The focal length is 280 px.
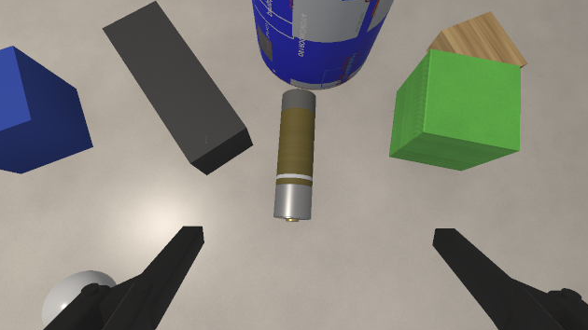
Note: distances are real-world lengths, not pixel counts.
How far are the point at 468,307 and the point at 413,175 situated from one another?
69mm

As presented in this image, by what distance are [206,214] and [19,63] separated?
0.104m

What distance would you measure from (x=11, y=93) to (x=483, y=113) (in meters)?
0.197

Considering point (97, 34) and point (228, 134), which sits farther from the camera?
point (97, 34)

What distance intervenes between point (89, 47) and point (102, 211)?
0.098 meters

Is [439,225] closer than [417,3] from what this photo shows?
Yes

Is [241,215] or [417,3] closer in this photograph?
[241,215]

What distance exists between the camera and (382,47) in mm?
169

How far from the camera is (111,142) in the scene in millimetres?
151

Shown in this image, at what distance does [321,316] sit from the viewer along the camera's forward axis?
13.3 cm

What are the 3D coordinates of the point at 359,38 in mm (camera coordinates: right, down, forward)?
(29, -55, 121)

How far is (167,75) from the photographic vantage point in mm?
131

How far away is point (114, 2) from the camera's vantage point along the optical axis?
6.75 inches

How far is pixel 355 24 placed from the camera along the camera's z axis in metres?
0.110

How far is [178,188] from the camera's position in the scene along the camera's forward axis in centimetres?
14.6

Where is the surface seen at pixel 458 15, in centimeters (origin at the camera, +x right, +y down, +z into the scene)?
(10.5, -9.5, 17.7)

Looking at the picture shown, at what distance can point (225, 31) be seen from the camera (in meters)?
0.169

